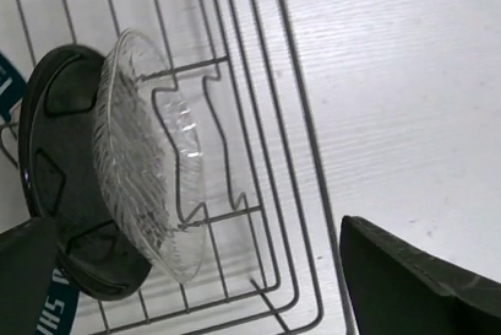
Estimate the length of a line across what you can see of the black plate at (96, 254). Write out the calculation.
True span ~ 13.3 cm
Edge pixels: (47, 53), (103, 299)
Apparent span = sqrt((103 - 47)**2 + (299 - 53)**2) = 252 px
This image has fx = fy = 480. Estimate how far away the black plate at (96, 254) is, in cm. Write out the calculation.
Distance from the camera = focal length * true span / apparent span = 480 * 13.3 / 252 = 25.3 cm
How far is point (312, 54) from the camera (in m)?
0.365
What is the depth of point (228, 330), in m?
0.378
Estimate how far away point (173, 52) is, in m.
0.354
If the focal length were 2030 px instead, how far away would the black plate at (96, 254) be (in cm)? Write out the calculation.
Distance from the camera = focal length * true span / apparent span = 2030 * 13.3 / 252 = 107.1 cm
